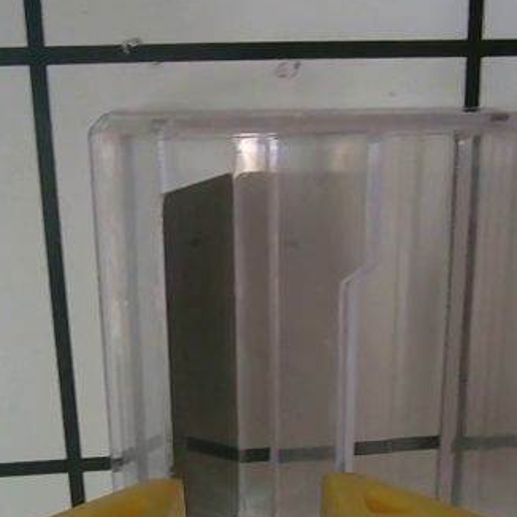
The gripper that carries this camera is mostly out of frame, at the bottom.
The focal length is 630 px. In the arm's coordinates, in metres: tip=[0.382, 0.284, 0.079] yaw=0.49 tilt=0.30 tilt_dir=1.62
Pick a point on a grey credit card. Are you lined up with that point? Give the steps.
Grey credit card: at (224, 317)
Going straight down, the gripper lands at: (223, 397)
Gap right in the image ≈ 0.001 m
Gap up in the image ≈ 0.015 m
Image right, in the arm's axes = (cos(yaw), sin(yaw)) = (cos(0.49), sin(0.49)) = (0.882, 0.471)
Image up, in the arm's axes = (-sin(yaw), cos(yaw)) = (-0.471, 0.882)
Move = gap right × image right + gap up × image up = 0.001 × (0.882, 0.471) + 0.015 × (-0.471, 0.882) = (-0.006, 0.014) m
Goal = tip + move = (0.382, 0.284) + (-0.006, 0.014) = (0.376, 0.298) m
Length of the move = √((-0.006)² + 0.014²) = 0.015 m
Lined up (within 0.02 m)? 0.015 < 0.02, so yes
